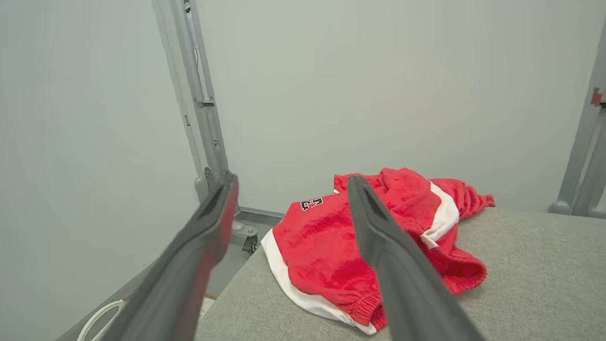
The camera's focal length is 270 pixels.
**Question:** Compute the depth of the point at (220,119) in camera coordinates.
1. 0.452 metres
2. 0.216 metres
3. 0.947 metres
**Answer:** 3

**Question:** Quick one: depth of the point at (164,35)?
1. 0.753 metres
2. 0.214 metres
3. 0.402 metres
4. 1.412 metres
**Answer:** 1

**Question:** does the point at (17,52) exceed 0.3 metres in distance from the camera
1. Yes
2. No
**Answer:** 1

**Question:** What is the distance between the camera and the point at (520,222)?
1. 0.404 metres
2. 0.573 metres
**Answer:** 1

